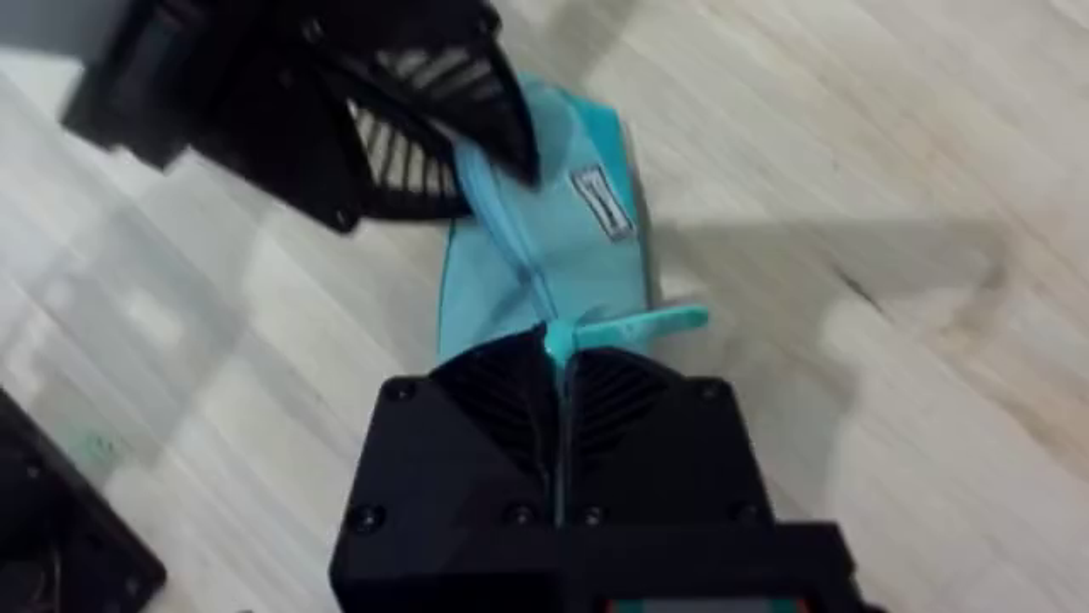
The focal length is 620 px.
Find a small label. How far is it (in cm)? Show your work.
Location: (587, 177)
Edges: (584, 169), (622, 239)
Size in pixels = sqrt((622 - 584)^2 + (239 - 169)^2) = 80 px
Actual size ≈ 3.2 cm
Distance = focal length * actual size / size in pixels = 620 * 3.2 / 80 = 24.8 cm
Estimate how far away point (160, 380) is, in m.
0.360
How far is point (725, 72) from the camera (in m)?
0.289
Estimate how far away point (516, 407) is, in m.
0.152
